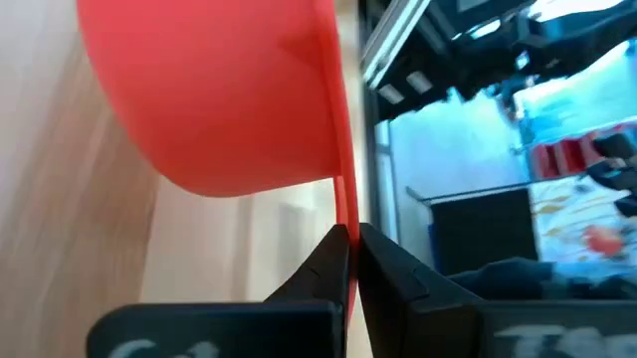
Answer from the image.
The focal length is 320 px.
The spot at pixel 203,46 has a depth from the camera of 7.2 centimeters.
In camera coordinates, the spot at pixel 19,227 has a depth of 8.9 centimeters.
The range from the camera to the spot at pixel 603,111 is 239.4 centimeters.
